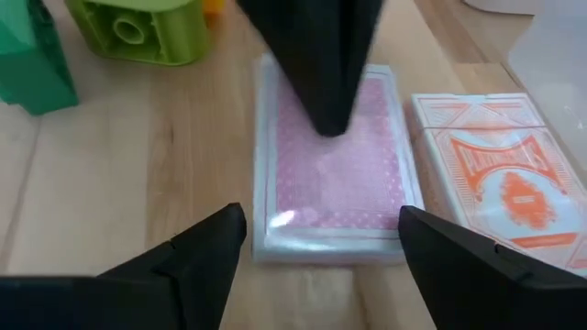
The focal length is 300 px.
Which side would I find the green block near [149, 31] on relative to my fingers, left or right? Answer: Left.
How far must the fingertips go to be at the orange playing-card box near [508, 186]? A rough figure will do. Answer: Approximately 0.08 m.
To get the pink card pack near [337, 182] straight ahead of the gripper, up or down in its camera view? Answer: Up.
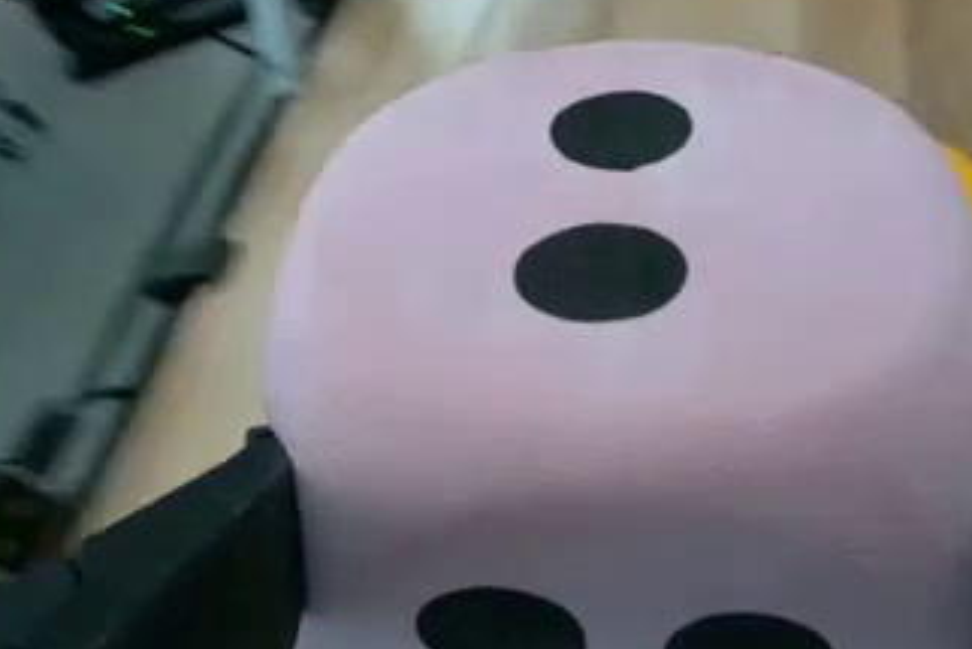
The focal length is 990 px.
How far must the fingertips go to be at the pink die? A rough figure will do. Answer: Approximately 0.03 m.
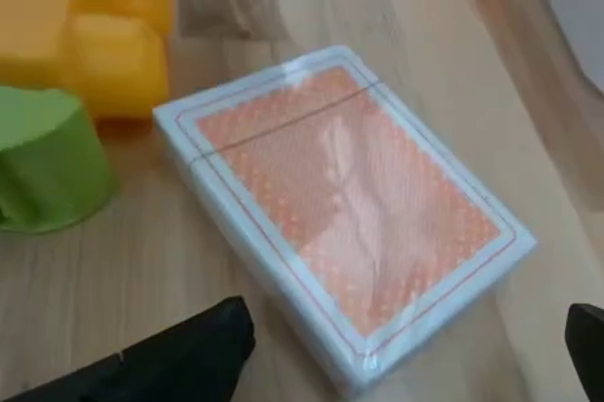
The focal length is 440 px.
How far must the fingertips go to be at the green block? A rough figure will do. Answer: Approximately 0.09 m.
